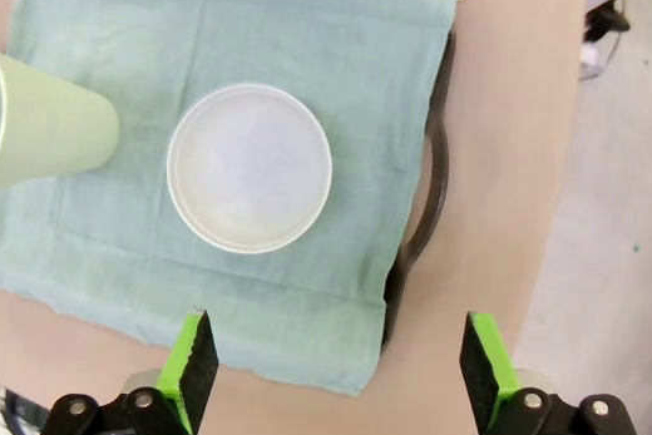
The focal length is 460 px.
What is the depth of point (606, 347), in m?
1.28
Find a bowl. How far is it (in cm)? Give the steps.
Position in the image: (251, 166)
Edge pixels: (249, 84), (249, 253)
Apparent size = 253 - 84 = 169 px
True size ≈ 12.3 cm
Depth = focal length · true size / apparent size = 460 · 12.3 / 169 = 33.5 cm
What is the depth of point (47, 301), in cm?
36.8
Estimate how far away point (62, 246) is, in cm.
35.3
